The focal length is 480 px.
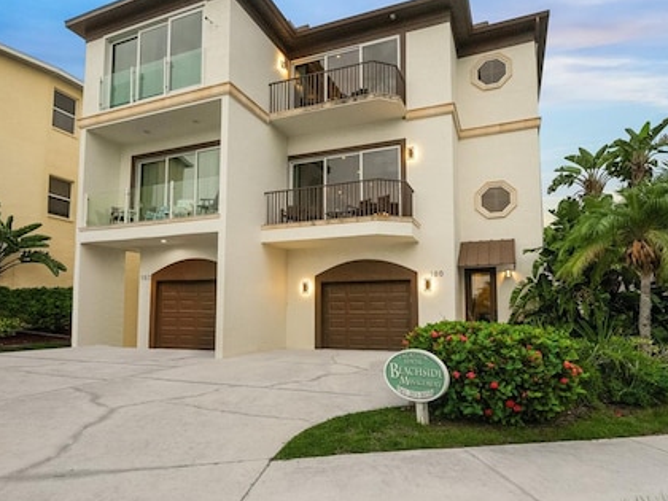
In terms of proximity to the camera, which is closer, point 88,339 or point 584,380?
point 584,380

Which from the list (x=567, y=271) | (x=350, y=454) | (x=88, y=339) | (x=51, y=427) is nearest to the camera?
(x=350, y=454)

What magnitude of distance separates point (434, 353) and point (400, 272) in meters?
7.37

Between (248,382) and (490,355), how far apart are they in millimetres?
4399

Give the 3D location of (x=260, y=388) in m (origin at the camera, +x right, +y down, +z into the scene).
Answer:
(-1.16, 2.18, 7.83)

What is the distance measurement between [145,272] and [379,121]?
8.53 m

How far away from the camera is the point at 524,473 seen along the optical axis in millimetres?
4290

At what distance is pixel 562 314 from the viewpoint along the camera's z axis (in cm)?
1001

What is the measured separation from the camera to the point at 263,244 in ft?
44.1

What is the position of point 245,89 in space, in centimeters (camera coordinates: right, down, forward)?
(-236, -434, 1280)

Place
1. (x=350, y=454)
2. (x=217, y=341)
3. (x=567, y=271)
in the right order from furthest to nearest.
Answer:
(x=217, y=341)
(x=567, y=271)
(x=350, y=454)

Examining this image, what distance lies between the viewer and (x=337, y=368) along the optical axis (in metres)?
10.0

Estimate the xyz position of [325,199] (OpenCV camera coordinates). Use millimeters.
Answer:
(-231, -1467, 13615)

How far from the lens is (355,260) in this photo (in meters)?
13.9

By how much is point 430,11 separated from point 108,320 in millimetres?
13108

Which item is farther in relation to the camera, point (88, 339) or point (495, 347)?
point (88, 339)

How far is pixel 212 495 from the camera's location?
12.7 ft

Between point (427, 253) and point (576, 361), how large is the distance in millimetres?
6983

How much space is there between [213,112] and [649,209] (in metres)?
10.4

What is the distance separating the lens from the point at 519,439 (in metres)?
5.22

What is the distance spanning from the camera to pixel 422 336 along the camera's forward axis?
6343 mm

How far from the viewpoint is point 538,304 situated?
10.8 m

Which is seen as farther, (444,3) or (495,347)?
(444,3)
